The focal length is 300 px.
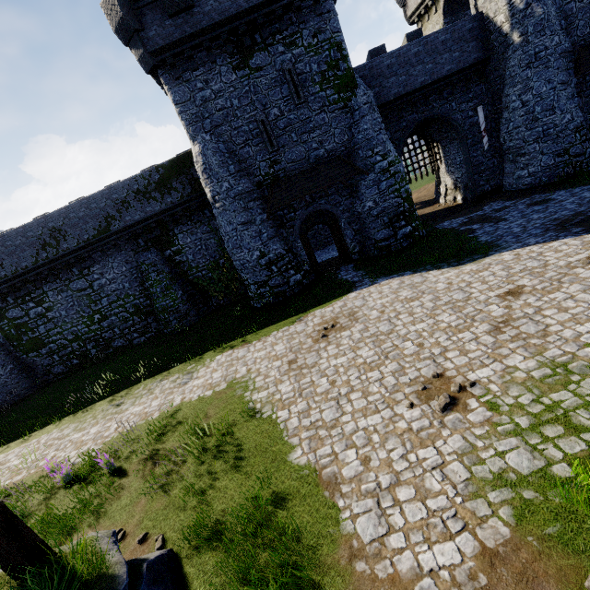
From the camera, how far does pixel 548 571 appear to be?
12.1 ft

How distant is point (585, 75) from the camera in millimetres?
17734

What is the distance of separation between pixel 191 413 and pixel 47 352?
62.2ft

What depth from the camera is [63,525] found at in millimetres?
7641

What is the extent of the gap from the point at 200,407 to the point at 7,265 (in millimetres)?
19023

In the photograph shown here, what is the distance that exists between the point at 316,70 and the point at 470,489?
1908 cm

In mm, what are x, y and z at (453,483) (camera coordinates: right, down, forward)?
(2684, 3200, 5008)

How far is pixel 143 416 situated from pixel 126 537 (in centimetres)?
527

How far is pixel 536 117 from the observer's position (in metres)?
17.7

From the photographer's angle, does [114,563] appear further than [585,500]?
Yes

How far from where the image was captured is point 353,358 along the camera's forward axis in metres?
9.32

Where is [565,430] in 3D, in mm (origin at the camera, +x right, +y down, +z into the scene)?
(4643, 2318, 5062)

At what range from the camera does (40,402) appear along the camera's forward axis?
18.7 meters

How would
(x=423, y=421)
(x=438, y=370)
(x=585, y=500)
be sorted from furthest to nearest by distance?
(x=438, y=370)
(x=423, y=421)
(x=585, y=500)

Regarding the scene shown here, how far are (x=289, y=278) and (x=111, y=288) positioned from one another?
13137mm

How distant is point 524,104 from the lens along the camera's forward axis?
18000 mm

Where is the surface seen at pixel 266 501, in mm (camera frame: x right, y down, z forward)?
(-570, 4174, 5977)

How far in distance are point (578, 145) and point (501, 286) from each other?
618 inches

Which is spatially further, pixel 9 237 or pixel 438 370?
pixel 9 237

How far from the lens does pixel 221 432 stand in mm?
8602

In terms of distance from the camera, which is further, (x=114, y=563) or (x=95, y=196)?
(x=95, y=196)

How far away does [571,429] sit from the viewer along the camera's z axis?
5.04 metres

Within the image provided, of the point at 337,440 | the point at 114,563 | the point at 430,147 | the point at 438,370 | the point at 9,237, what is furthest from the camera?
the point at 430,147
